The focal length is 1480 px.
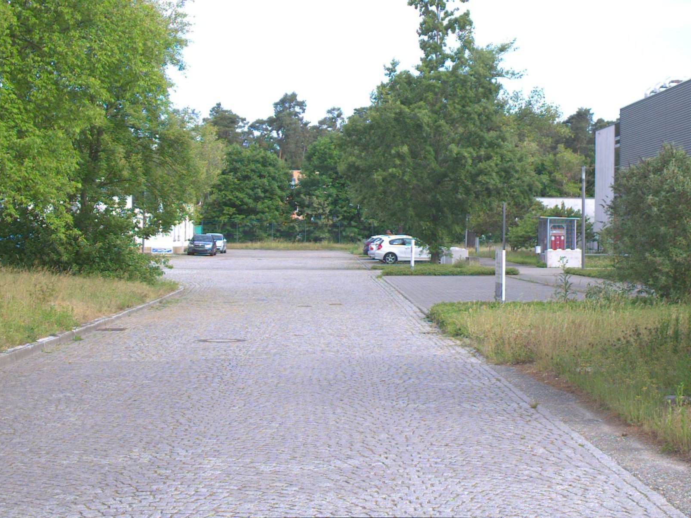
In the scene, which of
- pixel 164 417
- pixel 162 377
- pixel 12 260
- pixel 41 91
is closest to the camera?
pixel 164 417

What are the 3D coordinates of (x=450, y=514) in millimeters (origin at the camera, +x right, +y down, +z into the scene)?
(591, 1437, 8360)

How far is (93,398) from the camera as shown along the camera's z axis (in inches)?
591

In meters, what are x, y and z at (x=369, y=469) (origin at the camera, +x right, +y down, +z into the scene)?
(0.16, 1.42, 10.05)

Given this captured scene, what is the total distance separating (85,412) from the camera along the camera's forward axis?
1370 centimetres

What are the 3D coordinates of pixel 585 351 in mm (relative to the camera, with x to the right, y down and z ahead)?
(2719, 1036, 16720)

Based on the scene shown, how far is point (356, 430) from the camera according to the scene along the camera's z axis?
1210 centimetres

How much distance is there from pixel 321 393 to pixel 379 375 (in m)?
1.94

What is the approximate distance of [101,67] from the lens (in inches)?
1169

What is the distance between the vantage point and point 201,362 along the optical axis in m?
19.2

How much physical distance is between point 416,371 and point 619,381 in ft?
9.67

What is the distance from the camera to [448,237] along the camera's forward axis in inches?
2609

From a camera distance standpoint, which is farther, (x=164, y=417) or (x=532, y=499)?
(x=164, y=417)

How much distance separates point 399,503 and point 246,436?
129 inches

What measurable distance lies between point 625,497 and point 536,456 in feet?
6.13

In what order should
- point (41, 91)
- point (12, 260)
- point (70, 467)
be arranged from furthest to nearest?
point (12, 260) > point (41, 91) > point (70, 467)

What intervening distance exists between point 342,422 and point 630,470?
3.13 metres

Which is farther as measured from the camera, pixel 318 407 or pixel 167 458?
pixel 318 407

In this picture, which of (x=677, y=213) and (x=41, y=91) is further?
(x=41, y=91)

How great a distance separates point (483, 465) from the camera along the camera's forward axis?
10209 millimetres

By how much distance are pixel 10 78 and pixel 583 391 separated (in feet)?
54.4

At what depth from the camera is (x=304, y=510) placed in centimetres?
851

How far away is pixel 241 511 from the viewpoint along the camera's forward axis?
8566 millimetres
